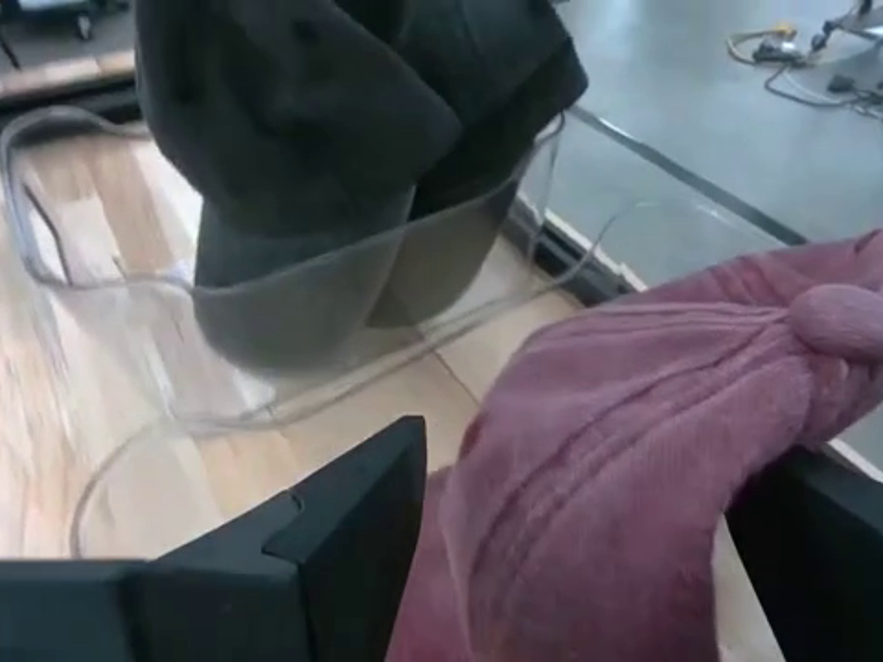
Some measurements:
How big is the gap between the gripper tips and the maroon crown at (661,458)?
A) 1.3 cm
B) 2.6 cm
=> B
